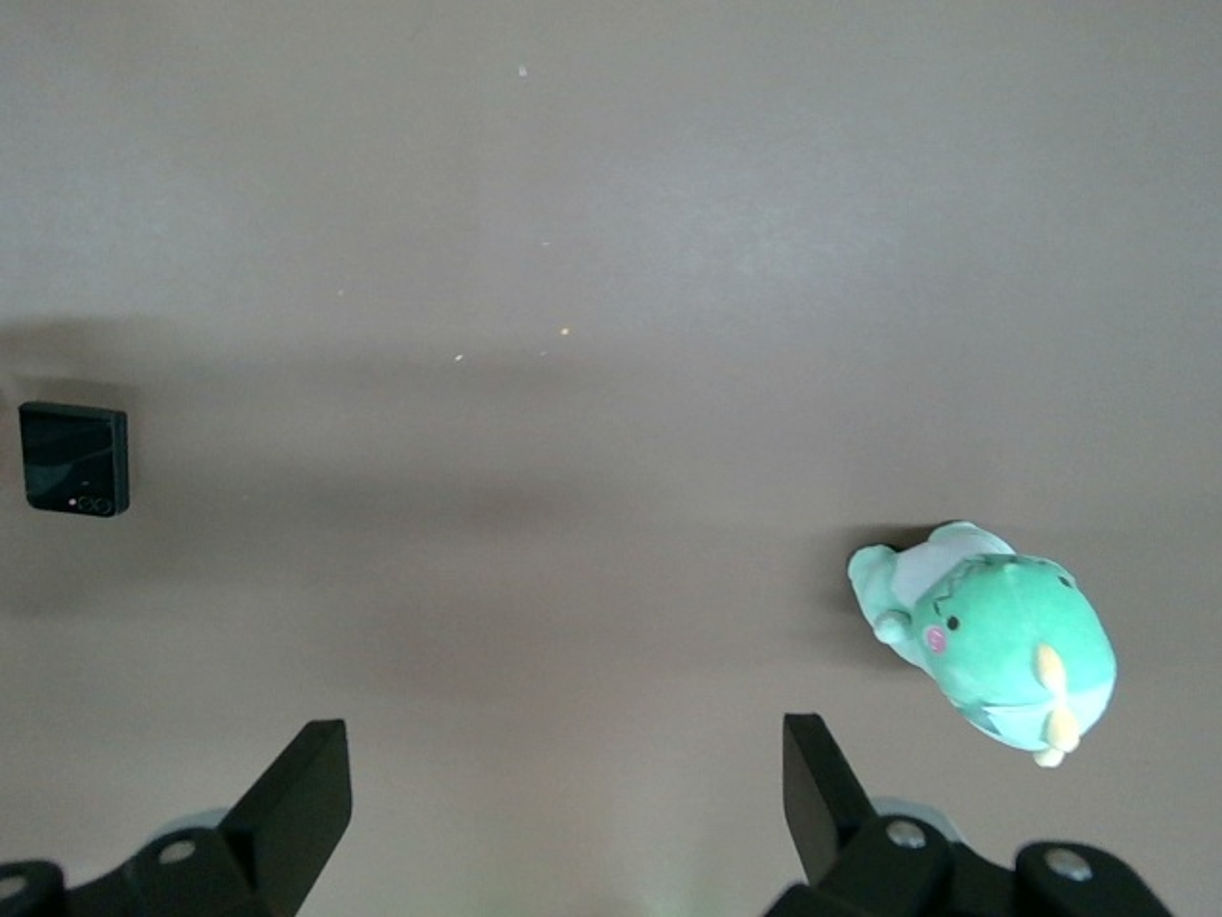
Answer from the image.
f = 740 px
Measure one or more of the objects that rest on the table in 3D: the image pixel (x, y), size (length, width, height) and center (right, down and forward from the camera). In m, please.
green dinosaur plush toy: [1012, 642]; [0.100, 0.096, 0.181]; [0.235, 0.095, 0.481] m

